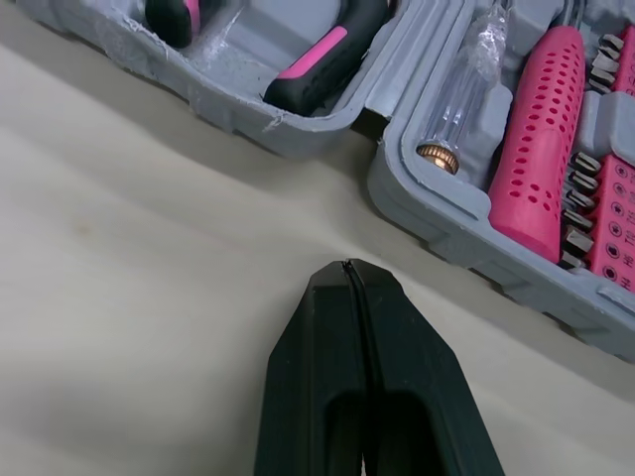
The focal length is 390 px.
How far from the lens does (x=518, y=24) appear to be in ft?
0.437

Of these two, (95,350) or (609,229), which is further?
(609,229)

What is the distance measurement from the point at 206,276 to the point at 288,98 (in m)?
0.049

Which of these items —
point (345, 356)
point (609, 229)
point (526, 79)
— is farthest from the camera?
point (526, 79)

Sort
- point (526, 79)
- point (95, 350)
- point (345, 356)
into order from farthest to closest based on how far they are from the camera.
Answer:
1. point (526, 79)
2. point (95, 350)
3. point (345, 356)

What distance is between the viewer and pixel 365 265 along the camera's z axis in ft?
0.297

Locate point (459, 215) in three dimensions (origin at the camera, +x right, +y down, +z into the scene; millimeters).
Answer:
(37, -5, 98)

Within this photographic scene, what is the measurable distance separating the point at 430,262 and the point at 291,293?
43 mm

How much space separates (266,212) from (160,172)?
0.030m

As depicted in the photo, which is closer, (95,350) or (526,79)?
(95,350)

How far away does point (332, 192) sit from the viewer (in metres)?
0.111

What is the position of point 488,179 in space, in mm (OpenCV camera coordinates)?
(54, -18, 121)

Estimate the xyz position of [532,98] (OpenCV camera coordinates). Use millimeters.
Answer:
(70, -44, 124)

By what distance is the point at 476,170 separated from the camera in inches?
4.60

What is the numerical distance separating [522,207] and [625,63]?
0.303 feet

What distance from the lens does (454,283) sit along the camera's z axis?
114mm

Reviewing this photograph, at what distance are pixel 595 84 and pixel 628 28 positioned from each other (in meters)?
0.037

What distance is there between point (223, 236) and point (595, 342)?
0.114 metres

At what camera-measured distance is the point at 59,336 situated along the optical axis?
8.6 centimetres

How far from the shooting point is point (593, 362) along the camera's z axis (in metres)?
0.118

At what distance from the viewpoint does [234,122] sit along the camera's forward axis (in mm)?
98

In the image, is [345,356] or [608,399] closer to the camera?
[345,356]

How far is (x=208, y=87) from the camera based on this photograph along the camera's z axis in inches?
3.50
